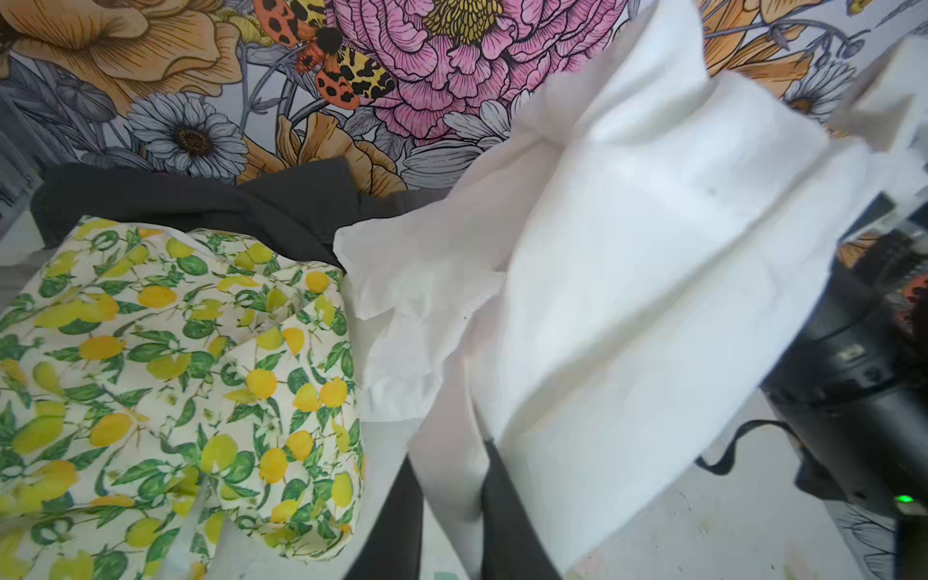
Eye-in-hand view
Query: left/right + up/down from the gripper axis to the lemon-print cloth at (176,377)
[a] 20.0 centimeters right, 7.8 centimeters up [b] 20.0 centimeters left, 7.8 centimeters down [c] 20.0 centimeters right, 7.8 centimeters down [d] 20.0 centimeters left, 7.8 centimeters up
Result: [b]
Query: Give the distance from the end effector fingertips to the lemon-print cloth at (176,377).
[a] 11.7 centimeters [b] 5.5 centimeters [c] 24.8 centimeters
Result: [c]
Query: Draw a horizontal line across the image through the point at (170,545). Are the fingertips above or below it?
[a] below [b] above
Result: [b]
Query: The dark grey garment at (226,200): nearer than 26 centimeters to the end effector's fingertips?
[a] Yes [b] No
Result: [b]
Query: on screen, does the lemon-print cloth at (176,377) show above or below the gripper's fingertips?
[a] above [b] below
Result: [a]
